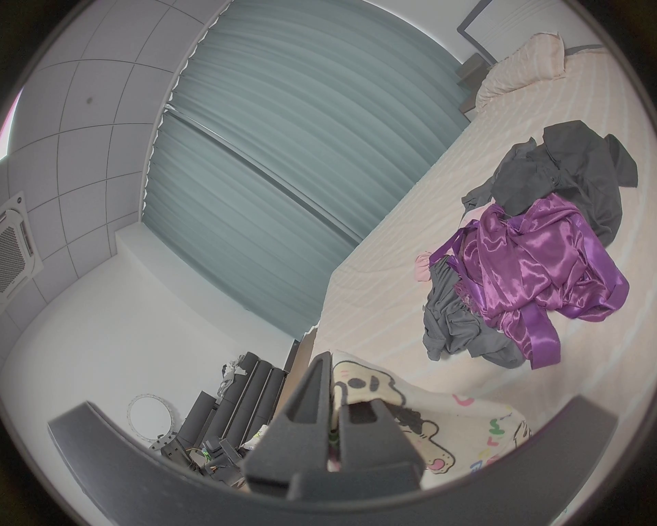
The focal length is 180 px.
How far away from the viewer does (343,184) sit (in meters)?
1.30

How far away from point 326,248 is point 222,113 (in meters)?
1.57

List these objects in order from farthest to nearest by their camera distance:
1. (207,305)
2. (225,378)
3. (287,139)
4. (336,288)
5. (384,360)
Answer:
(207,305) > (225,378) > (287,139) > (336,288) > (384,360)

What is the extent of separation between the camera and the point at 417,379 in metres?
0.27

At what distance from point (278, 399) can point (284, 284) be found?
1277 mm

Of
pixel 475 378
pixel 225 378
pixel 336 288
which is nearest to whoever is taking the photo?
pixel 475 378

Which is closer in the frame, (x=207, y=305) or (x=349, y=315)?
(x=349, y=315)

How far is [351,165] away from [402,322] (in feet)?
3.96

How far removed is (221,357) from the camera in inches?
71.33

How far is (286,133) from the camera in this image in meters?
1.17

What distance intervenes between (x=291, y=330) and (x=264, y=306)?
0.48m

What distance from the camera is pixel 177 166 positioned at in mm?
1360

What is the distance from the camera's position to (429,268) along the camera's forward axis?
0.38 m

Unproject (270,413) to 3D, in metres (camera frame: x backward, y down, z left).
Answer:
(-1.430, 1.539, 0.598)

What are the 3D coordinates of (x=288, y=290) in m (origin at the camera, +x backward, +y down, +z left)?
(-1.921, 0.306, 0.443)

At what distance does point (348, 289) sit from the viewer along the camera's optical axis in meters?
0.85

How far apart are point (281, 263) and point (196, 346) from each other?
1.49 meters

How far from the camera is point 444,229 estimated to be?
47.0cm

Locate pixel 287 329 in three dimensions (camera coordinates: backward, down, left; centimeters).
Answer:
(-220.6, 86.3, 53.3)

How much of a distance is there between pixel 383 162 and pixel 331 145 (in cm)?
40.6

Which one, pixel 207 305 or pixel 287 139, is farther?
pixel 207 305

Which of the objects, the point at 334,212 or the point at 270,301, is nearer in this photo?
the point at 334,212

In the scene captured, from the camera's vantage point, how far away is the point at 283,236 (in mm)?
1605
